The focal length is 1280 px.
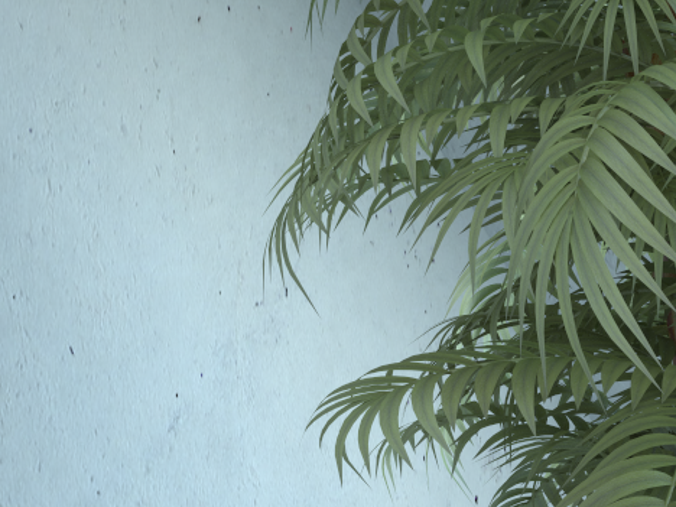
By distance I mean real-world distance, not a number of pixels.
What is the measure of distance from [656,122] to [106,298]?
1.28 metres

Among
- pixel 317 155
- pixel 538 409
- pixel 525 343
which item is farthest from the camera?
pixel 538 409

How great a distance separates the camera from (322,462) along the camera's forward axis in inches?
89.8

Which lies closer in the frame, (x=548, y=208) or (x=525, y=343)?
(x=548, y=208)

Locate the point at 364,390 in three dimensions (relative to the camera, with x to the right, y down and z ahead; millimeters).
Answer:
(22, 113, 1052)

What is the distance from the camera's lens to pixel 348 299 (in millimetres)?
2365

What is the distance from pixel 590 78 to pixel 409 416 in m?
1.33

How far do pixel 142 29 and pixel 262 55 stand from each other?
259 mm

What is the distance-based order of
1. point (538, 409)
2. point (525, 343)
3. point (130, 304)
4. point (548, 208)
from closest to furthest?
1. point (548, 208)
2. point (525, 343)
3. point (538, 409)
4. point (130, 304)

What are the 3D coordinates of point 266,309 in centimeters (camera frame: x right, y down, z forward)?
(-12, 10, 222)

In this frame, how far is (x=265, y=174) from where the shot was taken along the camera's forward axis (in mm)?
2252

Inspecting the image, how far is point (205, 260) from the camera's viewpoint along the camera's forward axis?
2.14m

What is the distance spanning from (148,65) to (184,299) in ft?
1.27

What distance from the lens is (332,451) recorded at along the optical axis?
2299 millimetres

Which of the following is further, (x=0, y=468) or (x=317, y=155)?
(x=0, y=468)

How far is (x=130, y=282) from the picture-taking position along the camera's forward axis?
6.65ft

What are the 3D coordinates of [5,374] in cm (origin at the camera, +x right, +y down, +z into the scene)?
(-49, 18, 185)

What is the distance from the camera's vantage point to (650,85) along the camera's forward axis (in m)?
1.00

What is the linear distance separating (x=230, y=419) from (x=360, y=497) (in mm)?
340

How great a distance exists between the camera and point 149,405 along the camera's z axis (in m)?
2.03

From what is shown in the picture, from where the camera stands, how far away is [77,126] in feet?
6.52

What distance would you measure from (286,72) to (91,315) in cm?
61

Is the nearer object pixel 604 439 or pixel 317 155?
pixel 604 439
